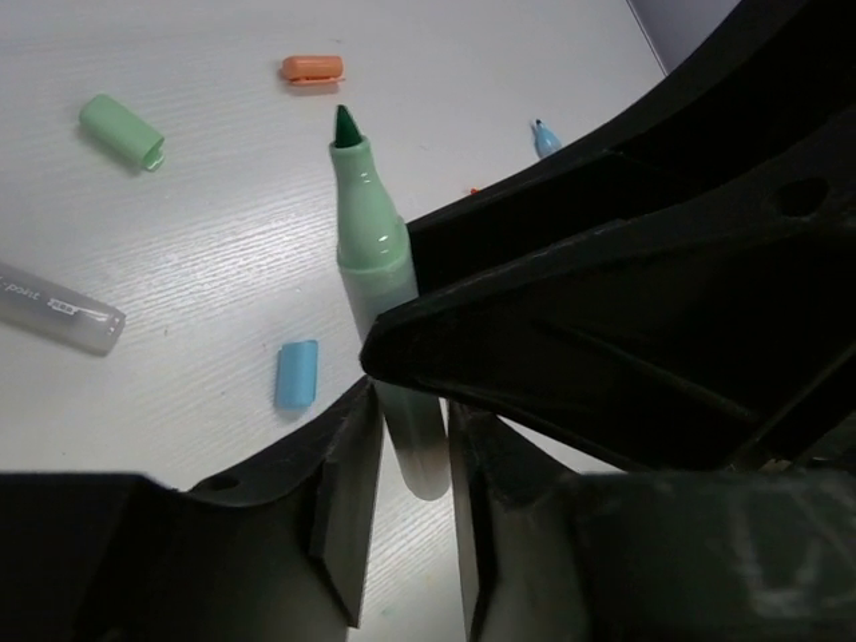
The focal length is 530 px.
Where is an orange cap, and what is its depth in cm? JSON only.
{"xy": [312, 67], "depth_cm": 37.1}
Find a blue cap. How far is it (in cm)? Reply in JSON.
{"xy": [296, 373], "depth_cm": 31.5}
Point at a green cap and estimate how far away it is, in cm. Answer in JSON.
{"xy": [121, 130], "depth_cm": 29.8}
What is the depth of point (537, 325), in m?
0.10
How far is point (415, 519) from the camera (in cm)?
34.8
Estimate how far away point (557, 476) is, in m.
0.08
